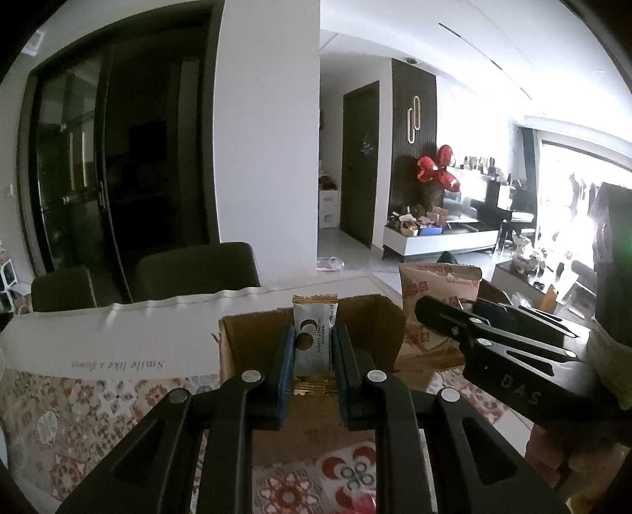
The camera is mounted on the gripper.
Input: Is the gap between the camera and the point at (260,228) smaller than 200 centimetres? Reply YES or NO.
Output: YES
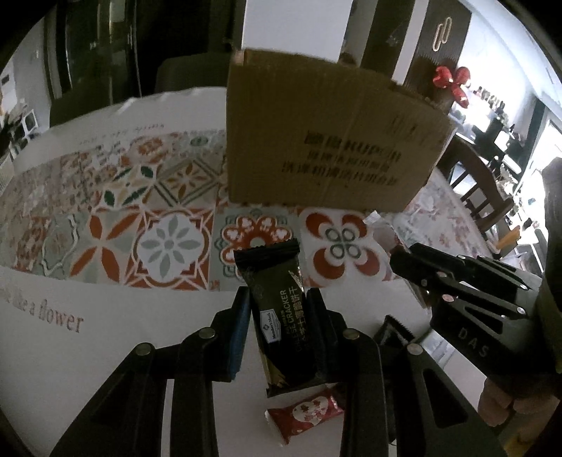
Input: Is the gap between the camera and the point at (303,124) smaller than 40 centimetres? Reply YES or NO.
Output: YES
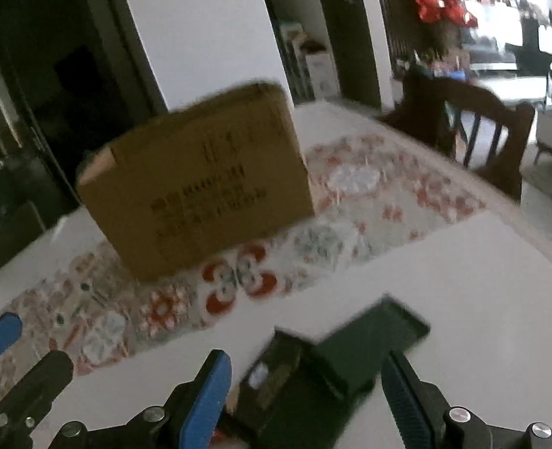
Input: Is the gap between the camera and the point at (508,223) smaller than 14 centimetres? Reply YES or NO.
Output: NO
